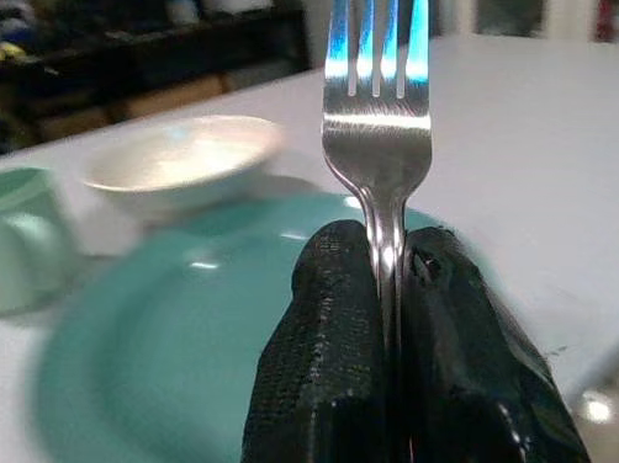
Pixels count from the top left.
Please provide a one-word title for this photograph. Tableware
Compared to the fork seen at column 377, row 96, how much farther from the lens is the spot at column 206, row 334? ~17.4 cm
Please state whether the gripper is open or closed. Closed on an object
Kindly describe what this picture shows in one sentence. A gripper with black fingers holds a metal fork upright above a pale table bearing a teal plate, a light-coloured bowl and a green mug.
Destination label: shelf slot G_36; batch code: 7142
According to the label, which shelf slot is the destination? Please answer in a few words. Shelf slot G_36
